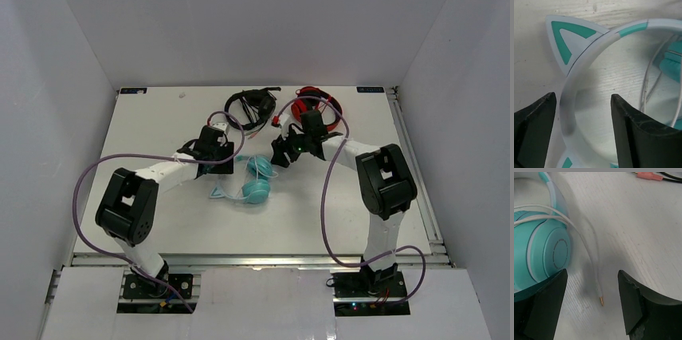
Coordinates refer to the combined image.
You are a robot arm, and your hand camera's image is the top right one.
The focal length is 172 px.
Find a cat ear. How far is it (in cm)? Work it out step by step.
Position in the image: (566, 38)
Opposite edges: (548, 15), (584, 49)
Size in pixels = √((584 − 548)² + (49 − 15)²) = 50 px
Real size ≈ 4.6 cm
Distance = focal length × real size / size in pixels = 172 × 4.6 / 50 = 15.8 cm
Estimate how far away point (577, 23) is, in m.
0.150
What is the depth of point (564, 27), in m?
0.149
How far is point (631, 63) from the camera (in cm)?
18.3
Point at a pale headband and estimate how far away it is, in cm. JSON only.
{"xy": [566, 116], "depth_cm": 17.3}
